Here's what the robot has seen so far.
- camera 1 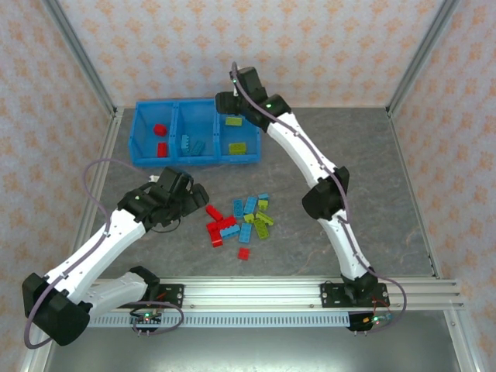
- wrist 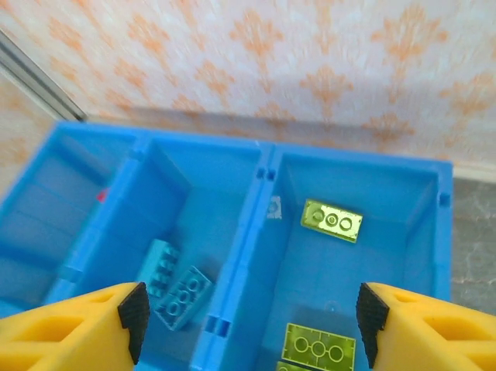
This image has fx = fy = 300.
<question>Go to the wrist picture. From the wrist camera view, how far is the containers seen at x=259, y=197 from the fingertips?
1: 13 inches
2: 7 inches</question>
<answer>2</answer>
